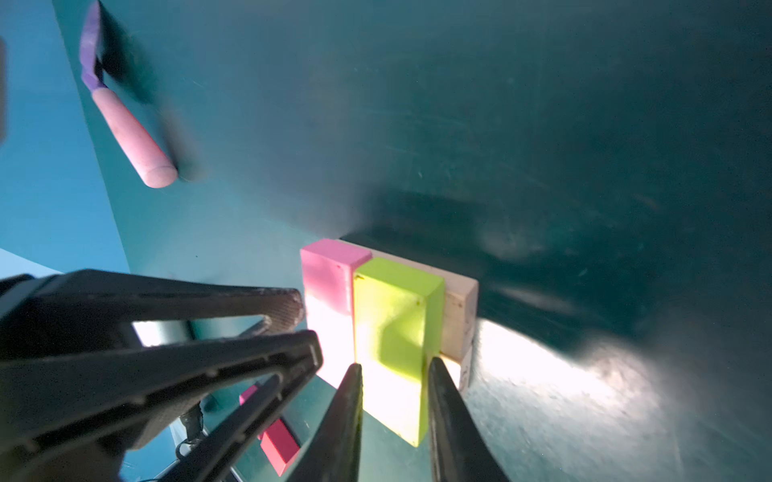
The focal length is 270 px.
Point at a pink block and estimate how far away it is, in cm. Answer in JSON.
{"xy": [331, 260], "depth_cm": 10.5}
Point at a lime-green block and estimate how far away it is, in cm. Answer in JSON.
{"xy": [398, 293], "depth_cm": 8.8}
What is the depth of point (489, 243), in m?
0.096
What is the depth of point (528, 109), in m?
0.080
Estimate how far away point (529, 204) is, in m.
0.086
